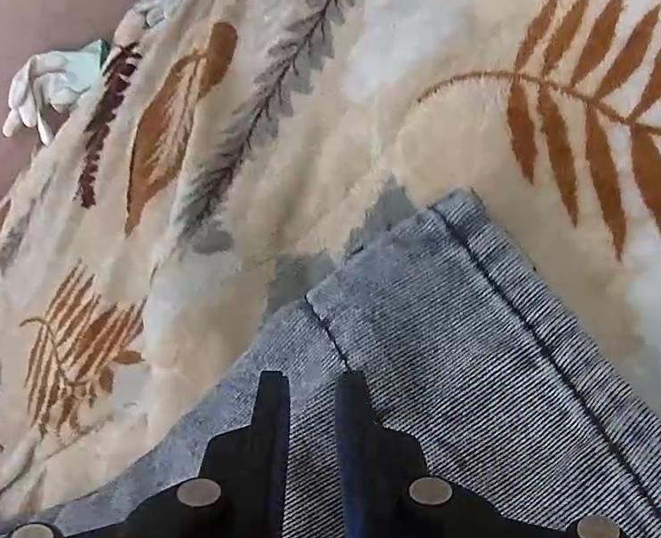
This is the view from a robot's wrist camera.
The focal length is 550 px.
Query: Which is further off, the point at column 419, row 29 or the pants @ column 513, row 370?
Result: The point at column 419, row 29
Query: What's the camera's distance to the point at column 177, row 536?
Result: Approx. 6.8 centimetres
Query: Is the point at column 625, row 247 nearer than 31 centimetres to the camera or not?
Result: Yes
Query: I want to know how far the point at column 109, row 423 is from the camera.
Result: Approx. 27.0 centimetres
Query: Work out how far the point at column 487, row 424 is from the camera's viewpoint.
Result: Approx. 14.1 centimetres
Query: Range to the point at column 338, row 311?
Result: Approx. 17.1 centimetres
